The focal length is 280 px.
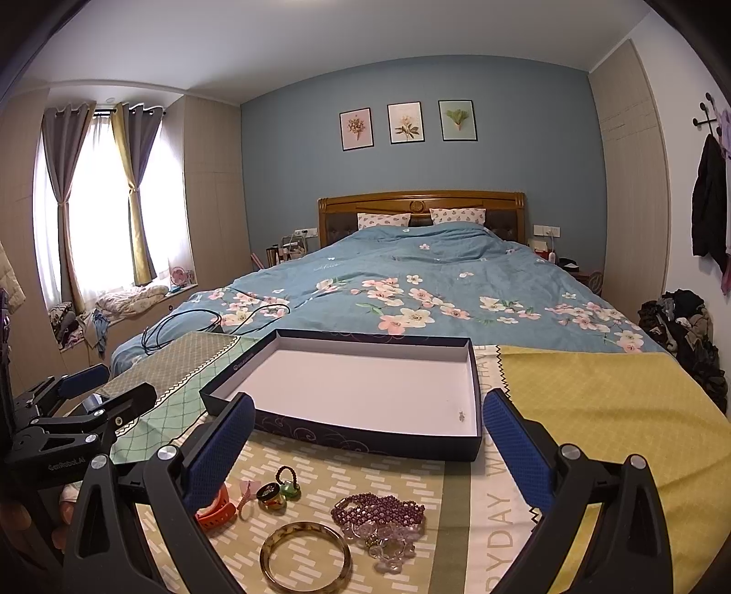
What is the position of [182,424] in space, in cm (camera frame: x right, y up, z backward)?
(-22.1, -12.9, -26.4)

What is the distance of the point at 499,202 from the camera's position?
1.960 m

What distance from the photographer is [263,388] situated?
338 millimetres

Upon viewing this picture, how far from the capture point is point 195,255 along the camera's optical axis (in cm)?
219.4

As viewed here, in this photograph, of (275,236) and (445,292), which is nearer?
(445,292)

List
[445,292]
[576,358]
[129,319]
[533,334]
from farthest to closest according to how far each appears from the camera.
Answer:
[129,319], [445,292], [533,334], [576,358]

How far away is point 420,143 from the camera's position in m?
2.043

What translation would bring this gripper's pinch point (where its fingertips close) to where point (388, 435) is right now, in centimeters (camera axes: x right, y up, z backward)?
(1.6, -6.2, -8.8)

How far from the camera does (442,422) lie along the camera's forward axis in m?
0.263

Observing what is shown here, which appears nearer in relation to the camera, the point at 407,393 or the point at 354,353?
the point at 407,393

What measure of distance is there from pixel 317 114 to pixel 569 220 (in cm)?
252.2

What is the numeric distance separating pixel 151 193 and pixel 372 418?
2846mm

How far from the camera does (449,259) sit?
151.3 centimetres

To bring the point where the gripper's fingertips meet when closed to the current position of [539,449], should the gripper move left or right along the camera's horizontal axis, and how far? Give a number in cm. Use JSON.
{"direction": "right", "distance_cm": 5.0}

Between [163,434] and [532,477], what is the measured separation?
346 millimetres

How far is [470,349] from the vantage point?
1.132ft

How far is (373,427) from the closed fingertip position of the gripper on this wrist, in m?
0.154

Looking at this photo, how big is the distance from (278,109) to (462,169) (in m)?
1.970

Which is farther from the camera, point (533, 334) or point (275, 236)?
point (275, 236)

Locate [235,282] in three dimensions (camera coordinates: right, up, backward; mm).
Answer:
(-675, 176, -1323)

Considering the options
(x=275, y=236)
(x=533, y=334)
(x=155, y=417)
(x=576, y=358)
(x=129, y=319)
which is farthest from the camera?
(x=275, y=236)

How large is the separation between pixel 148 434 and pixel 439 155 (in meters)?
2.498

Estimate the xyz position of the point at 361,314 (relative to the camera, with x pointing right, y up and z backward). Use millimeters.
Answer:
(-14, 5, -678)

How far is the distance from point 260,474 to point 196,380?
0.715 ft

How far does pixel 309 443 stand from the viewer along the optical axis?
249 millimetres

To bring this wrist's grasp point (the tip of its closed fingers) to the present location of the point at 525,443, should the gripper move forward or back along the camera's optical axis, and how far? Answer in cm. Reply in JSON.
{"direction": "back", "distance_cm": 5.8}

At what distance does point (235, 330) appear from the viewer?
791 millimetres
